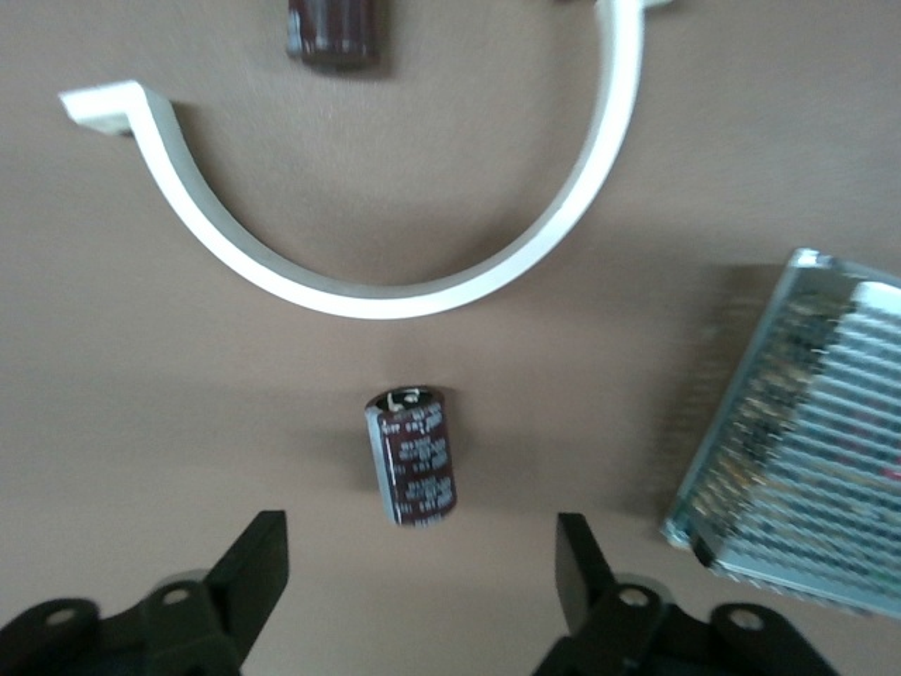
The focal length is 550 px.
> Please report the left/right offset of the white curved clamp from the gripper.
Left by 1.5 centimeters
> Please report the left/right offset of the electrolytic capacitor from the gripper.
Left by 0.6 centimeters
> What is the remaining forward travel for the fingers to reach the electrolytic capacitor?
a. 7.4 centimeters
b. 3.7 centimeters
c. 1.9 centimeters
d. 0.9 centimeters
b. 3.7 centimeters
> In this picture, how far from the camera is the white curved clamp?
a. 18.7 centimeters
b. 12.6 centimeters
a. 18.7 centimeters
